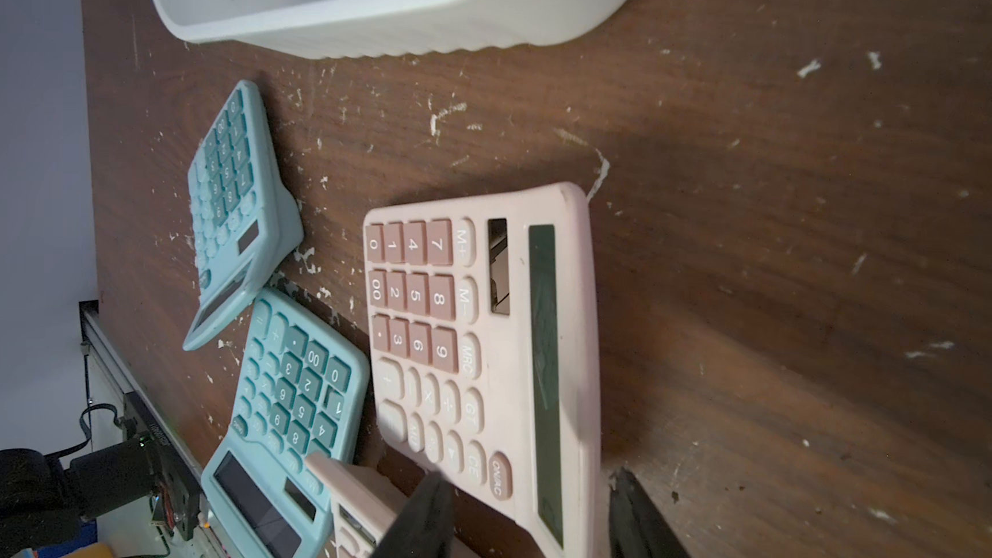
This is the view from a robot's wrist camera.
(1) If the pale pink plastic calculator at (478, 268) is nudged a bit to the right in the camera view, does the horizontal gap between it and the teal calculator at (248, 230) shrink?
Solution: No
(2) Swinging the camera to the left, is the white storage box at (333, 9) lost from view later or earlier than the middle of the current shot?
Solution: Later
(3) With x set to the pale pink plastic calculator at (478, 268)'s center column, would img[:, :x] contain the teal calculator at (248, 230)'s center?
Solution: Yes
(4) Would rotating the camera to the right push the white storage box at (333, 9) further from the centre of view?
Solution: Yes
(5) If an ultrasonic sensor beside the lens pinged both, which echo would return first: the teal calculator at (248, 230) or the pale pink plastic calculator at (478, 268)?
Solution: The pale pink plastic calculator
